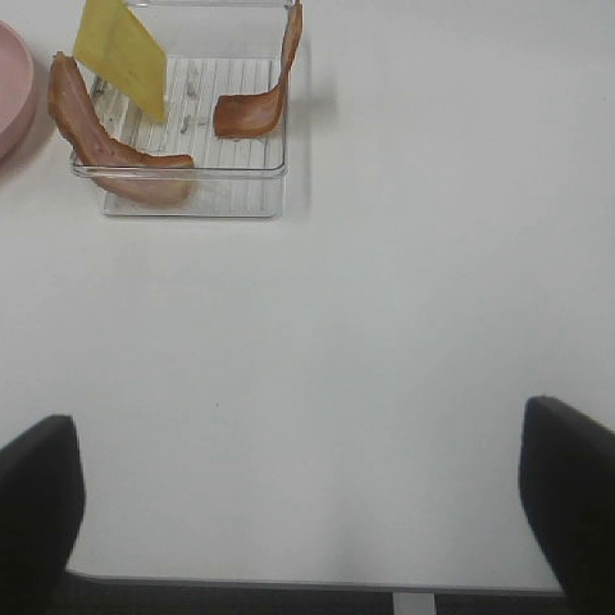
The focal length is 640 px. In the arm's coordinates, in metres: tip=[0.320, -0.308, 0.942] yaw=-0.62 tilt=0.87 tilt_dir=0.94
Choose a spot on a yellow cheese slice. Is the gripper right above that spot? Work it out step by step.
Yellow cheese slice: at (117, 48)
Going straight down, the gripper lands at: (279, 565)
Error right in the picture ≈ -0.113 m
Error up in the picture ≈ 0.334 m
Picture right, in the arm's axes = (cos(yaw), sin(yaw)) = (cos(-0.62), sin(-0.62)) = (0.814, -0.581)
Picture up, in the arm's axes = (-sin(yaw), cos(yaw)) = (0.581, 0.814)
Move = error right * picture right + error up * picture up = -0.113 * (0.814, -0.581) + 0.334 * (0.581, 0.814) = (0.102, 0.338) m
Target = tip + move = (0.320, -0.308) + (0.102, 0.338) = (0.422, 0.030) m
Distance to move = sqrt(0.102^2 + 0.338^2) = 0.353 m
Lined up (within 0.02 m)? 0.353 >= 0.02, so no
